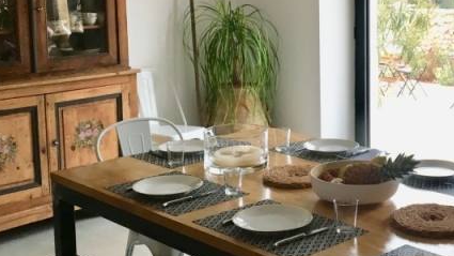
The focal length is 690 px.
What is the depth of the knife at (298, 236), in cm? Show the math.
Opposite edges: (271, 246), (332, 226)
Physical size across the line of sight ≈ 17.8 cm
Apparent size = √((332 - 271)² + (246 - 226)²) = 64 px
Depth = focal length × physical size / apparent size = 690 × 17.8 / 64 = 191.9 cm
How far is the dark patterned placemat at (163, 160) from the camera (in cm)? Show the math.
Opposite edges: (131, 157), (203, 160)
Physical size across the line of sight ≈ 28.7 cm
Apparent size = √((203 - 131)² + (160 - 157)²) = 72 px
Depth = focal length × physical size / apparent size = 690 × 28.7 / 72 = 275.0 cm
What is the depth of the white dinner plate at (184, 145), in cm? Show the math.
Opposite edges: (159, 148), (204, 145)
Physical size across the line of sight ≈ 18.3 cm
Apparent size = √((204 - 159)² + (148 - 145)²) = 45 px
Depth = focal length × physical size / apparent size = 690 × 18.3 / 45 = 280.6 cm
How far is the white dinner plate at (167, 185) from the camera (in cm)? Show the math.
Opposite edges: (131, 189), (203, 182)
Physical size across the line of sight ≈ 24.6 cm
Apparent size = √((203 - 131)² + (189 - 182)²) = 72 px
Depth = focal length × physical size / apparent size = 690 × 24.6 / 72 = 235.8 cm
